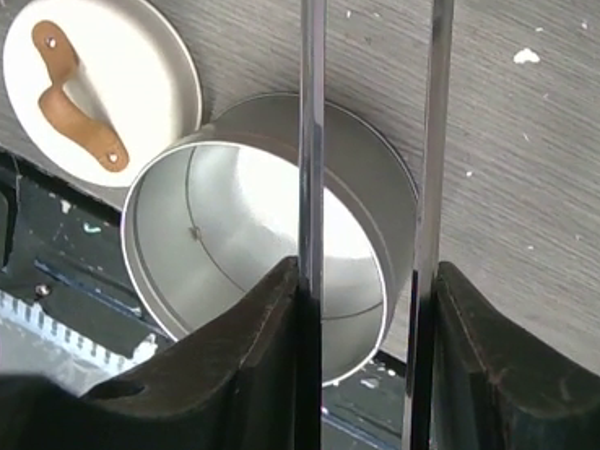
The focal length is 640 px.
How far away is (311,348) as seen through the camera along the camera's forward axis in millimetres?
105

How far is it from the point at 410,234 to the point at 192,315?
0.127 m

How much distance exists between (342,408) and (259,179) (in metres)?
0.161

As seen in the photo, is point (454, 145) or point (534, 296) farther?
point (534, 296)

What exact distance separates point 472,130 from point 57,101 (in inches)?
7.90

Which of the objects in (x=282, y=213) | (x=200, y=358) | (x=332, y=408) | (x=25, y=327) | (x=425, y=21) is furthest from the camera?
(x=25, y=327)

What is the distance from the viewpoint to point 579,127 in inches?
10.74

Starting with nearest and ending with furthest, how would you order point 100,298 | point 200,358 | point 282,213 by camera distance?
point 200,358, point 282,213, point 100,298

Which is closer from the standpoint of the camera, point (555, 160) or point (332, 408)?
point (555, 160)

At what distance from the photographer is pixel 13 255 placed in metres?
0.454

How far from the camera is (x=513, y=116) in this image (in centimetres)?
28.2

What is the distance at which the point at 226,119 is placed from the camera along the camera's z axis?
1.015 feet

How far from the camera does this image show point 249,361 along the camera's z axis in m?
0.088

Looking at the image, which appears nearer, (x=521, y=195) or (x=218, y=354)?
(x=218, y=354)

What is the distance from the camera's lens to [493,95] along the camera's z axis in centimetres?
28.1

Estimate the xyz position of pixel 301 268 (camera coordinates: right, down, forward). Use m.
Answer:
(0.001, 0.009, 0.136)

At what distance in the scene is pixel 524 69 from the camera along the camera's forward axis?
27.0 centimetres

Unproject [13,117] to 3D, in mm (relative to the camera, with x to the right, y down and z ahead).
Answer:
(-169, -65, 399)

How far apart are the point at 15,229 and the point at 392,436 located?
11.02 inches

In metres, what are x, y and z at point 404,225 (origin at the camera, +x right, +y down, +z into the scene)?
(0.051, 0.000, 0.306)

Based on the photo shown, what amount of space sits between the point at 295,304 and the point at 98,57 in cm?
25.3

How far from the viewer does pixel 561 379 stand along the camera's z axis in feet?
0.249

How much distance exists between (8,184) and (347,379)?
9.69 inches
